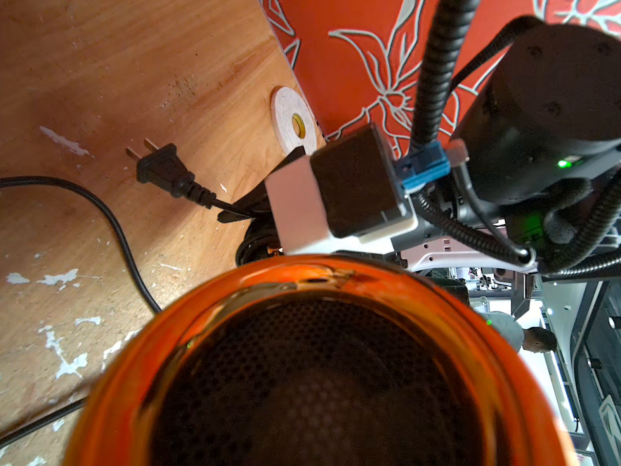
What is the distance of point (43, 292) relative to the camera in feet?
0.573

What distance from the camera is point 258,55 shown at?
0.402m

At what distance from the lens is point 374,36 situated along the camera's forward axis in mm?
481

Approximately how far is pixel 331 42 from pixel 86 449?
0.608 metres

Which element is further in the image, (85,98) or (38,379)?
(85,98)

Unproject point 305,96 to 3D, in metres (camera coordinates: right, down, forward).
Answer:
(-0.011, -0.295, 0.595)

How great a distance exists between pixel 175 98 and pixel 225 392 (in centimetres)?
29.1

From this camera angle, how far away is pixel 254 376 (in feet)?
0.216

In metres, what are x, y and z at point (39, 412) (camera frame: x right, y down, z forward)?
(-0.166, 0.103, 0.168)

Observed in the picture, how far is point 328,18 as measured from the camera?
48.2cm

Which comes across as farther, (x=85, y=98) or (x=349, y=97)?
(x=349, y=97)

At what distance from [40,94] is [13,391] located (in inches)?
6.98

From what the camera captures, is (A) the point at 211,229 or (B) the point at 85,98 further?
(A) the point at 211,229

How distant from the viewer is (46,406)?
0.171 m

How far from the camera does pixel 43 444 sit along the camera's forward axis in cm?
16.8

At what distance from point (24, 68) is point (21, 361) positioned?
0.176 metres

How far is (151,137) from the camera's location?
9.64 inches
